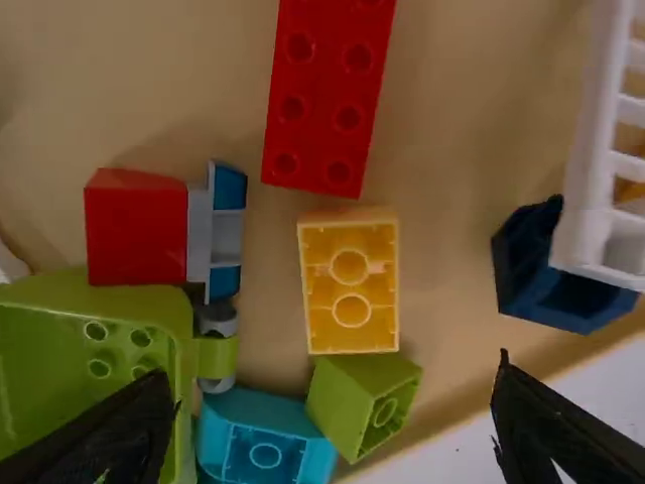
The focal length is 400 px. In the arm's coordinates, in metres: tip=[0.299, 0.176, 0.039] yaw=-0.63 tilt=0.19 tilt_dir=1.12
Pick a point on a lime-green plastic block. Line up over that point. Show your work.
Lime-green plastic block: pixel (349, 402)
Going straight down, the gripper lands at: (336, 313)
Error right in the picture ~ 0.004 m
Error up in the picture ~ -0.034 m
Picture right, in the arm's axes = (cos(yaw), sin(yaw)) = (cos(-0.63), sin(-0.63)) = (0.808, -0.589)
Picture up, in the arm's axes = (-sin(yaw), cos(yaw)) = (0.589, 0.808)
Move = error right * picture right + error up * picture up = 0.004 * (0.808, -0.589) + (-0.034) * (0.589, 0.808) = (-0.017, -0.030) m
Goal = tip + move = (0.299, 0.176) + (-0.017, -0.030) = (0.282, 0.146) m
Length of the move = sqrt((-0.017)**2 + (-0.030)**2) = 0.034 m
Lined up before moving (within 0.02 m)? 0.034 >= 0.02, so no
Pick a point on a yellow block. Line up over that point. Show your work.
Yellow block: pixel (351, 319)
Going straight down, the gripper lands at: (336, 313)
Error right in the picture ~ 0.005 m
Error up in the picture ~ -0.002 m
Picture right, in the arm's axes = (cos(yaw), sin(yaw)) = (cos(-0.63), sin(-0.63)) = (0.808, -0.589)
Picture up, in the arm's axes = (-sin(yaw), cos(yaw)) = (0.589, 0.808)
Move = error right * picture right + error up * picture up = 0.005 * (0.808, -0.589) + (-0.002) * (0.589, 0.808) = (0.003, -0.005) m
Goal = tip + move = (0.299, 0.176) + (0.003, -0.005) = (0.302, 0.171) m
Length of the move = sqrt(0.003**2 + (-0.005)**2) = 0.006 m
Lined up before moving (within 0.02 m)? 0.006 < 0.02, so yes
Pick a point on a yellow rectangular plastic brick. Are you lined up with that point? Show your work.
Yellow rectangular plastic brick: pixel (351, 287)
Going straight down, the gripper lands at: (336, 313)
Error right in the picture ~ 0.005 m
Error up in the picture ~ 0.010 m
Picture right, in the arm's axes = (cos(yaw), sin(yaw)) = (cos(-0.63), sin(-0.63)) = (0.808, -0.589)
Picture up, in the arm's axes = (-sin(yaw), cos(yaw)) = (0.589, 0.808)
Move = error right * picture right + error up * picture up = 0.005 * (0.808, -0.589) + 0.010 * (0.589, 0.808) = (0.010, 0.005) m
Goal = tip + move = (0.299, 0.176) + (0.010, 0.005) = (0.309, 0.181) m
Length of the move = sqrt(0.010**2 + 0.005**2) = 0.011 m
Lined up (within 0.02 m)? 0.011 < 0.02, so yes
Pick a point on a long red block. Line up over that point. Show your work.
Long red block: pixel (325, 111)
Going straight down, the gripper lands at: (336, 313)
Error right in the picture ~ -0.003 m
Error up in the picture ~ 0.066 m
Picture right, in the arm's axes = (cos(yaw), sin(yaw)) = (cos(-0.63), sin(-0.63)) = (0.808, -0.589)
Picture up, in the arm's axes = (-sin(yaw), cos(yaw)) = (0.589, 0.808)
Move = error right * picture right + error up * picture up = -0.003 * (0.808, -0.589) + 0.066 * (0.589, 0.808) = (0.036, 0.055) m
Goal = tip + move = (0.299, 0.176) + (0.036, 0.055) = (0.335, 0.231) m
Length of the move = sqrt(0.036**2 + 0.055**2) = 0.066 m
Lined up before moving (within 0.02 m)? 0.066 >= 0.02, so no
